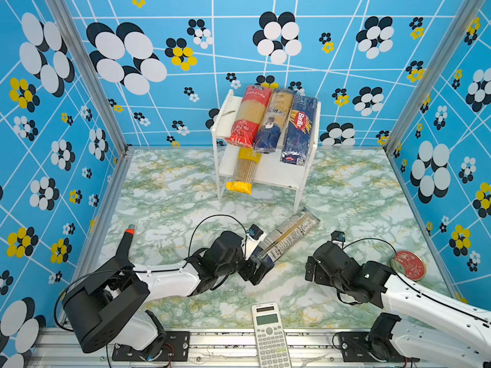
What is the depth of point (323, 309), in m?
0.812
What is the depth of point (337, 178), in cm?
112.0
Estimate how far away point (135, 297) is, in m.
0.445
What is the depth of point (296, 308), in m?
0.816
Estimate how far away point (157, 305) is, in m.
0.824
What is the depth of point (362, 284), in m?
0.576
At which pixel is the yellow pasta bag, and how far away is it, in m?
(249, 160), 0.925 m
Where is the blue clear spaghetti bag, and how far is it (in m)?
(275, 114), 0.808 m
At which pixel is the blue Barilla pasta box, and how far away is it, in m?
(302, 115), 0.789 m
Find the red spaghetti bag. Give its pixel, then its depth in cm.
(243, 132), 74.1 cm
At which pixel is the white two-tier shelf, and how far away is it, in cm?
(268, 172), 92.4 cm
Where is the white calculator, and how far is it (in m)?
(271, 338), 0.751 m
